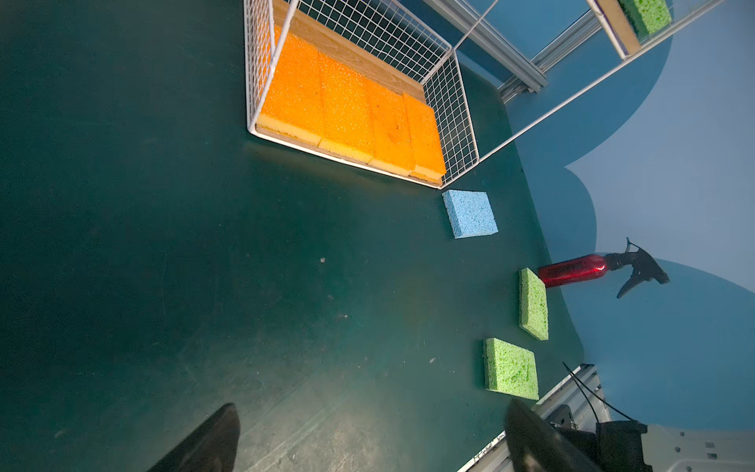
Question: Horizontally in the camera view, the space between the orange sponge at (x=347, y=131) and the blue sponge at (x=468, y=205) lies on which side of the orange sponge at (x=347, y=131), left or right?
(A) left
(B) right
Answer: B

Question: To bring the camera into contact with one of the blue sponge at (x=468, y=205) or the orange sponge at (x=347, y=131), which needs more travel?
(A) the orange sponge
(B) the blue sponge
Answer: B

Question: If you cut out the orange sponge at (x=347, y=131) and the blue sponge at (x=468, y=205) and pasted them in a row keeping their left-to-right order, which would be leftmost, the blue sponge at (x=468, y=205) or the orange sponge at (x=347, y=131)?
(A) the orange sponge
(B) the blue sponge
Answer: A

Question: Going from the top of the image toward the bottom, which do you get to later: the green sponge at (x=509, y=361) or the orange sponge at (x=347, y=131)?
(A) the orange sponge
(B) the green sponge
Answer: B

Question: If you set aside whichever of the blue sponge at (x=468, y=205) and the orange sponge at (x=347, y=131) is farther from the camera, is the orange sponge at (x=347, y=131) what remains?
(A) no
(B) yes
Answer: B

